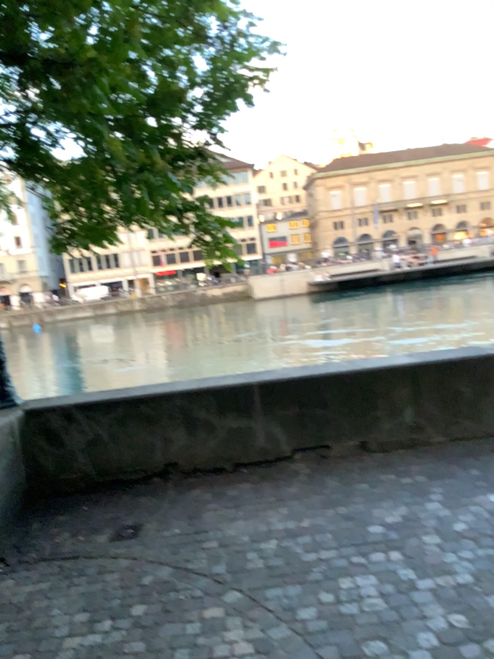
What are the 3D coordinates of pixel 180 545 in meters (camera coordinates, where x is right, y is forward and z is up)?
(-0.41, 3.35, -1.38)

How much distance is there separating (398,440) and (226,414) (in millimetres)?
1415

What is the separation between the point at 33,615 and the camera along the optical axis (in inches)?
111

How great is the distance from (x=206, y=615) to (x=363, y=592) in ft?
2.47

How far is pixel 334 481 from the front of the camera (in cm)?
401

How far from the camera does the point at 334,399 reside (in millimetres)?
4391

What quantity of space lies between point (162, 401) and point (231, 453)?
0.71 m

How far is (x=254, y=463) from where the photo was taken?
4488 millimetres

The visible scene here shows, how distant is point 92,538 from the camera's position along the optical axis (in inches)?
145

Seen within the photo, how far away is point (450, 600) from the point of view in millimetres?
2430

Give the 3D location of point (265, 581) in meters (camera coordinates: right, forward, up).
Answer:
(0.10, 2.80, -1.33)

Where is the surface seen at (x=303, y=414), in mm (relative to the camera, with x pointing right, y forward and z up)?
(469, 4410, -748)

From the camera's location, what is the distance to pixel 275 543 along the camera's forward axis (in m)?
3.19

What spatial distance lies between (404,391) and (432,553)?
1.69m

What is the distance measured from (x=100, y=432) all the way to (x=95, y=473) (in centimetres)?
37

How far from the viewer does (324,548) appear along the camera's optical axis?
305 centimetres

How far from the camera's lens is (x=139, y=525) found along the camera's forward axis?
12.3ft
